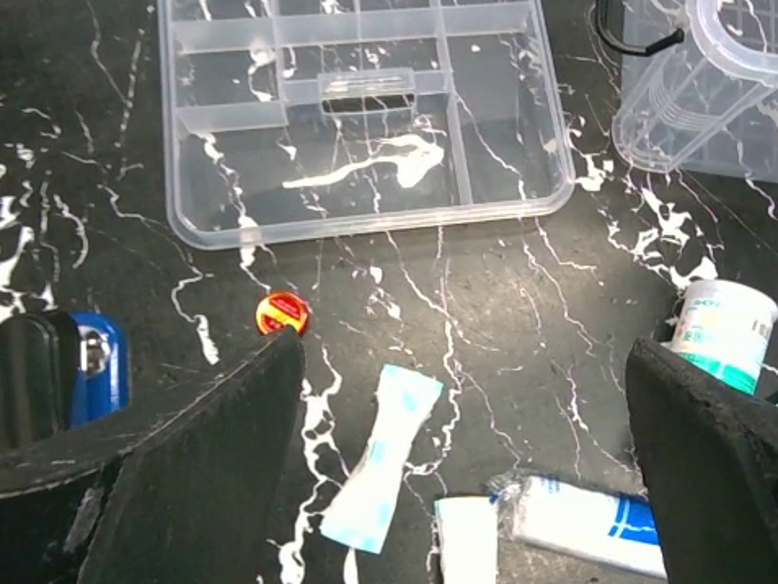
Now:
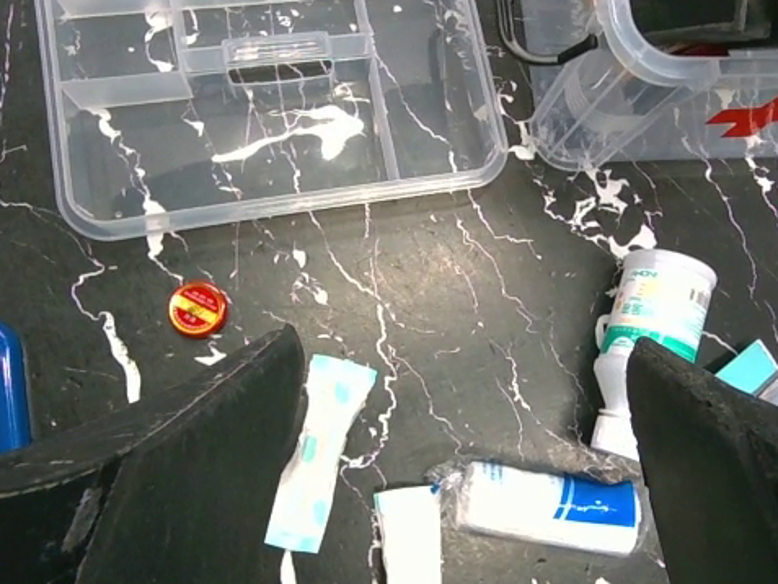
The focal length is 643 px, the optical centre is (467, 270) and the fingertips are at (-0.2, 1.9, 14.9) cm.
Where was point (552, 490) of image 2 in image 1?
[607, 508]
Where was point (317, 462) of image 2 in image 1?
[382, 466]
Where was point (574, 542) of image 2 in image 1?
[628, 561]
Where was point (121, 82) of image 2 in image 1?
[226, 110]
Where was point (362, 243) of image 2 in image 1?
[434, 263]
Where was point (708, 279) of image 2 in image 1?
[770, 311]
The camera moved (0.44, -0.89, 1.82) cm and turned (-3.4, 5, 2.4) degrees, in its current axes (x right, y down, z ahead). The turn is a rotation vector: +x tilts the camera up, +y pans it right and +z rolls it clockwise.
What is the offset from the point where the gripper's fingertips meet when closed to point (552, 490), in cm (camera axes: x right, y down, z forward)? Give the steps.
Match in image 1: (607, 508)
Lens distortion: small
Without the rotation = (607, 508) rotated by (3.4, -5, -2.4) degrees = (556, 458)
Shift in y = 458 − 490 = -32 px
Pixels from centre = 458 − 270 = 188 px
Depth = (focal length × move down − pixels from centre × move ahead) ÷ shift = (643 × (-0.89) − 188 × 1.82) ÷ (-32) = (-572.27 − 342.16) ÷ (-32) = -914.43 ÷ (-32) = 28.6 cm
Right of the camera = (x − centre x) × depth ÷ focal length = (552 − 467) × 28.6 ÷ 643 = 3.8 cm
Down from the camera = (y − centre y) × depth ÷ focal length = (490 − 270) × 28.6 ÷ 643 = 9.8 cm
From the fingertips = (right, down, depth) − fingertips = (3.8, 9.8, 28.6) − (-0.2, 1.9, 14.9) = (4.0, 7.9, 13.7) cm
If I closed now, would that point be between the fingertips? no
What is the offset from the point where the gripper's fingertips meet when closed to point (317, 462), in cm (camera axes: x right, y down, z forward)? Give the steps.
Match in image 1: (382, 466)
Lens distortion: small
Without the rotation = (382, 466) rotated by (3.4, -5, -2.4) degrees = (334, 432)
Shift in y = 432 − 462 = -30 px
Pixels from centre = 432 − 270 = 162 px
Depth = (focal length × move down − pixels from centre × move ahead) ÷ shift = (643 × (-0.89) − 162 × 1.82) ÷ (-30) = (-572.27 − 294.84) ÷ (-30) = -867.11 ÷ (-30) = 28.9 cm
Right of the camera = (x − centre x) × depth ÷ focal length = (317 − 467) × 28.9 ÷ 643 = -6.7 cm
Down from the camera = (y − centre y) × depth ÷ focal length = (462 − 270) × 28.9 ÷ 643 = 8.6 cm
From the fingertips = (right, down, depth) − fingertips = (-6.7, 8.6, 28.9) − (-0.2, 1.9, 14.9) = (-6.5, 6.7, 14.0) cm
If I closed now, would that point be between the fingertips? no
